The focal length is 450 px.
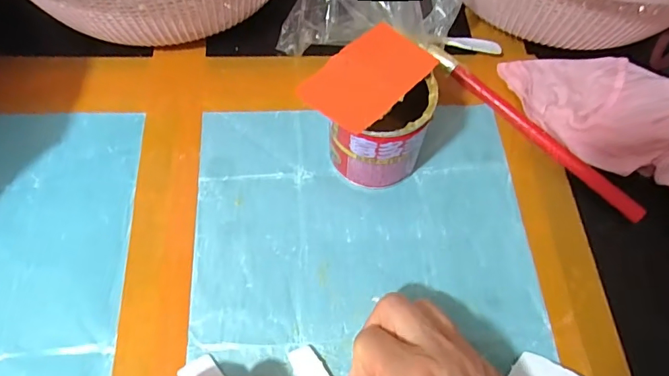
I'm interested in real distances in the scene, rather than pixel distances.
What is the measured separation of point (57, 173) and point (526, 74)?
35.6cm

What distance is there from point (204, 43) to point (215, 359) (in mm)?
250

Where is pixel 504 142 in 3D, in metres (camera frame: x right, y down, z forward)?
(0.126, -0.034, 0.336)

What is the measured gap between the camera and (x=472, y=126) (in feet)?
1.130

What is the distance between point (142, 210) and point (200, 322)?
3.47 inches

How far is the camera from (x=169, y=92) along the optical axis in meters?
0.355

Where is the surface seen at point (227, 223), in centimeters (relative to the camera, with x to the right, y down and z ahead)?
(-7.3, 2.4, 30.7)

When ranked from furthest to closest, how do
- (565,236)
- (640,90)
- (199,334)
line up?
(640,90), (565,236), (199,334)

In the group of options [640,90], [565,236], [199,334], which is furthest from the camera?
[640,90]

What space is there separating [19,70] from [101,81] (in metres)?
0.061

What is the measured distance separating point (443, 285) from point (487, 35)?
0.220m

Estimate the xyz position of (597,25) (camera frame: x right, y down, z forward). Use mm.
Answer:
(230, -142, 397)

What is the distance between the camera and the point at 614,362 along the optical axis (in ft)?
0.894

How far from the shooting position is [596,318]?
28.3 centimetres

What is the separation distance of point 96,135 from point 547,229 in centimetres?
32.9

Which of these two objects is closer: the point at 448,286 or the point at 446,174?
the point at 448,286

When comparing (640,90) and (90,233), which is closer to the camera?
(90,233)

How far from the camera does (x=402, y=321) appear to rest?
9.36 inches

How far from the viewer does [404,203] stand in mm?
315

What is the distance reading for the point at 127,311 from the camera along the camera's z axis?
279mm

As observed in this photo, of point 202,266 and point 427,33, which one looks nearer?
point 202,266

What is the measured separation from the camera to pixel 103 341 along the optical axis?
0.890ft

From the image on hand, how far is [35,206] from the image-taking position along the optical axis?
0.308m
